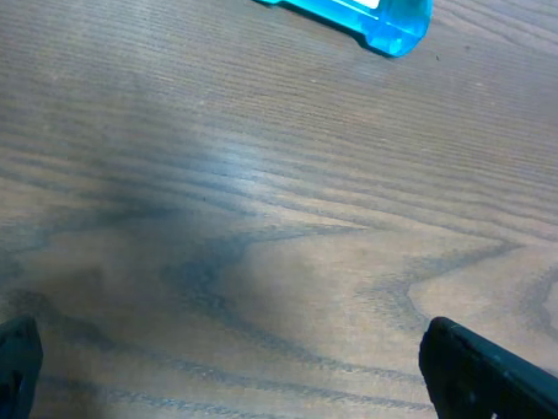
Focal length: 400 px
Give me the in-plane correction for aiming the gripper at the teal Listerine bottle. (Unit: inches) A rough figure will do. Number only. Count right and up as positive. (4, 3)
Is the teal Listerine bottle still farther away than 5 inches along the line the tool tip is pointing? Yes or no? Yes.
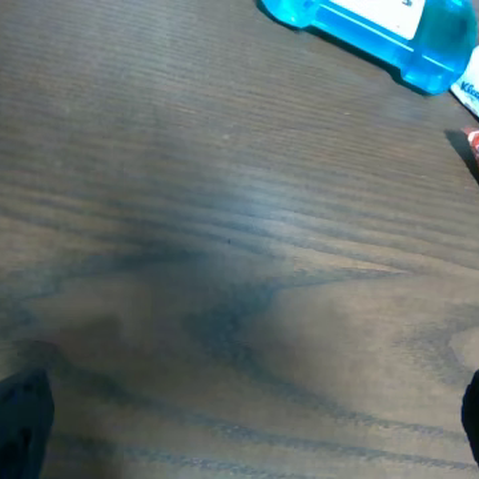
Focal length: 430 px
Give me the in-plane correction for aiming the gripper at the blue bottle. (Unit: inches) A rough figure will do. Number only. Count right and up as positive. (4, 3)
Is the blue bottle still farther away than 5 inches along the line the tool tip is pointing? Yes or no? Yes.
